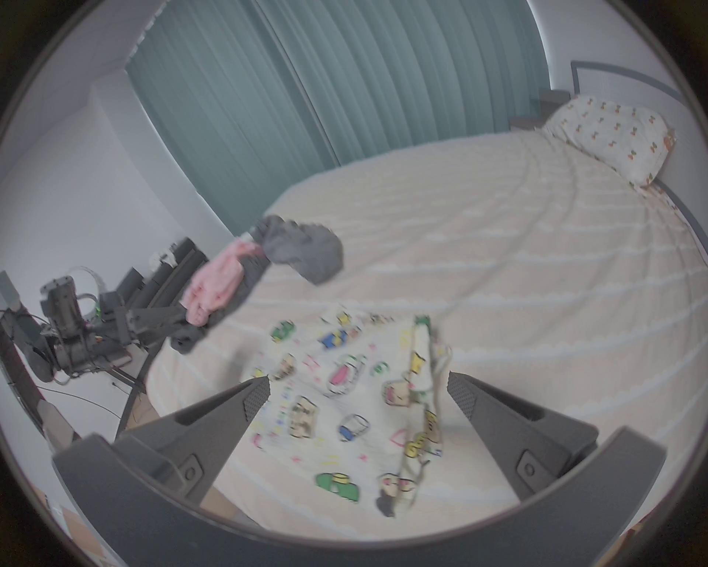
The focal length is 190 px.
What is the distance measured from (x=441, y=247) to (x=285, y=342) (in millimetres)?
320

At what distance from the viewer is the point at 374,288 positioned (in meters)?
0.335

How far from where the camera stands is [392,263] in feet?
1.168

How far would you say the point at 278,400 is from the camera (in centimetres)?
21.8

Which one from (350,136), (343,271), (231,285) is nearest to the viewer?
(343,271)

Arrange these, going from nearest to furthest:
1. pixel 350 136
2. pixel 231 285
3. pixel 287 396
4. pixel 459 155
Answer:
pixel 287 396 → pixel 231 285 → pixel 459 155 → pixel 350 136

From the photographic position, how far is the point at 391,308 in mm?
294

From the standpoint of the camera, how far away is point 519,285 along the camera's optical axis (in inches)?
8.78

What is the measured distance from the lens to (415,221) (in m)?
0.421

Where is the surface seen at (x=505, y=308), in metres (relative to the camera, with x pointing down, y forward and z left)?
(0.033, 0.215, -0.203)

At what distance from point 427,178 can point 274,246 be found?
528 millimetres

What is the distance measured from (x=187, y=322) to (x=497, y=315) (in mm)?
731

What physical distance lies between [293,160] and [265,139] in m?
0.298

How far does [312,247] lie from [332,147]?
126.3cm

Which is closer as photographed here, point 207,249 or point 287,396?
point 287,396

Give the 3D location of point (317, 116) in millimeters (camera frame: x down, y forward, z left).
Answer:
(-1185, 1076, 259)

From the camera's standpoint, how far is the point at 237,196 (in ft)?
5.595

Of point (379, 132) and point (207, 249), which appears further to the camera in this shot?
point (207, 249)

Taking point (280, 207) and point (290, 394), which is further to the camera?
point (280, 207)

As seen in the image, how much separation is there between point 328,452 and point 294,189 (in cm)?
136.8

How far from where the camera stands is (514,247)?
0.862ft

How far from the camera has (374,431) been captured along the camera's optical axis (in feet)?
0.524

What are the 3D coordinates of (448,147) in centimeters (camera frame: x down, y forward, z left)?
(-63.9, 72.1, -44.7)
